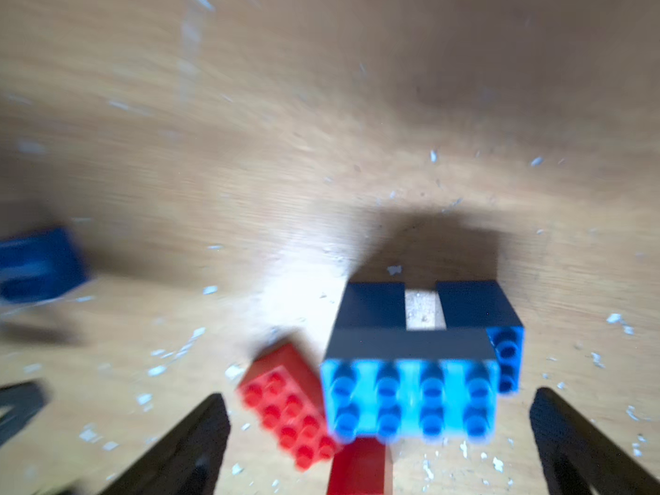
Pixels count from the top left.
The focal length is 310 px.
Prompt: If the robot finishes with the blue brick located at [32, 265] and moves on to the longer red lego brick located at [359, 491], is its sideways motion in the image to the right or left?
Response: right

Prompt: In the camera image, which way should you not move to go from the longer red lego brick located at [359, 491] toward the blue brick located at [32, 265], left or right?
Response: right

